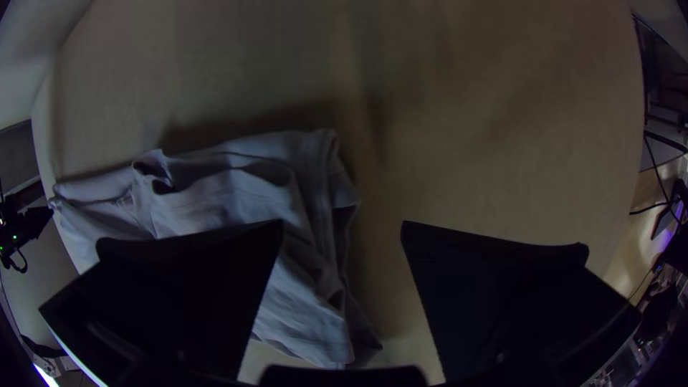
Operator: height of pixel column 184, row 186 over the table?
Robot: approx. 1.3 inches
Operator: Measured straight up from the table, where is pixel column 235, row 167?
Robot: approx. 1.2 inches
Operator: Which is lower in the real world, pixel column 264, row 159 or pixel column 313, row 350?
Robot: pixel column 264, row 159
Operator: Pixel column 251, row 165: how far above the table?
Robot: approx. 1.2 inches
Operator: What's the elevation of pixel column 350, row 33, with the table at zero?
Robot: approx. 0.0 inches
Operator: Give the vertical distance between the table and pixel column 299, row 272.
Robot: approx. 1.7 inches
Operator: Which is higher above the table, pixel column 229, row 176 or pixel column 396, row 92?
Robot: pixel column 229, row 176
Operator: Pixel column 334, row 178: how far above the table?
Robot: approx. 0.8 inches
